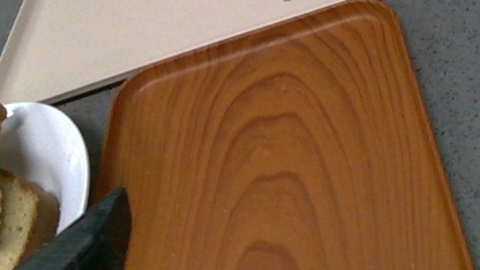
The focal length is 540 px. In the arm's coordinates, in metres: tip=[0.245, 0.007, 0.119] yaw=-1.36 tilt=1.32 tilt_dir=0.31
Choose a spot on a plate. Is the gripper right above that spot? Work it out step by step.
Plate: pixel (42, 146)
Where the gripper would land: below the image
Gap right in the image ≈ -0.252 m
Gap up in the image ≈ 0.180 m
Image right, in the arm's axes = (cos(yaw), sin(yaw)) = (cos(-1.36), sin(-1.36)) = (0.209, -0.978)
Image up, in the arm's axes = (-sin(yaw), cos(yaw)) = (0.978, 0.209)
Move = gap right · image right + gap up · image up = -0.252 · (0.209, -0.978) + 0.180 · (0.978, 0.209) = (0.123, 0.284) m
Target = tip + move = (0.245, 0.007) + (0.123, 0.284) = (0.368, 0.291) m
Length of the move = √(0.123² + 0.284²) = 0.309 m
Lined up (within 0.02 m)? 0.309 ≥ 0.02, so no
